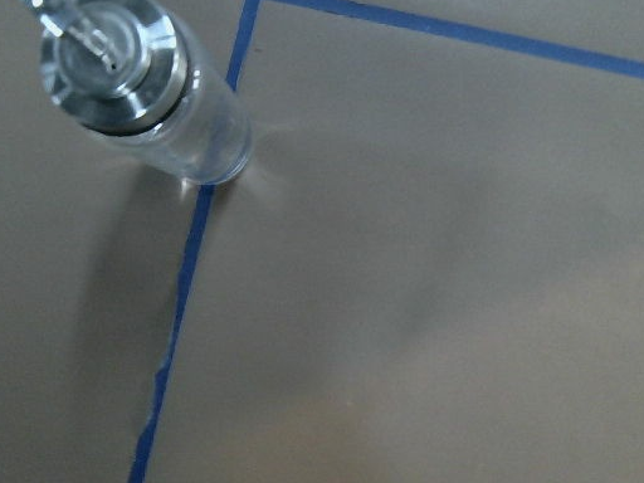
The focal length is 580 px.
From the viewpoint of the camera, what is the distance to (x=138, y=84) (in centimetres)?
20.6

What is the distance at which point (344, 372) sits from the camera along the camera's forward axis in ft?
1.226

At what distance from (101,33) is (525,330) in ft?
0.977

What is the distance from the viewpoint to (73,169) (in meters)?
0.374

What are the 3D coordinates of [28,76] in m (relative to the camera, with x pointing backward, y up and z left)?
(-0.373, 0.108, 0.192)

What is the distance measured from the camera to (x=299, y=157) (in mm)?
371

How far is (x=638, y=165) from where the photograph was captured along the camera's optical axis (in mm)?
368

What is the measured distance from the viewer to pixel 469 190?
1.214ft

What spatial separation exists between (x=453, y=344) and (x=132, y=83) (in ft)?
0.840

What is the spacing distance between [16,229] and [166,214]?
0.099 metres

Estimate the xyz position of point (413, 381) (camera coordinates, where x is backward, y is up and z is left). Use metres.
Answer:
(-0.373, -0.089, -0.058)

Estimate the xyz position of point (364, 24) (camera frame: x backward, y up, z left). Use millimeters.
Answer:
(-369, 138, -27)

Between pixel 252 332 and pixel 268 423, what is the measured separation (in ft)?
0.194

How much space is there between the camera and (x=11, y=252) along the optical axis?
0.375 metres

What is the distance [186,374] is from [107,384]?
0.170ft

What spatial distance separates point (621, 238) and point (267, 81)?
0.804ft

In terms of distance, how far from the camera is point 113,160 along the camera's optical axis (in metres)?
0.373

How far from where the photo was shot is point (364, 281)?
14.65 inches
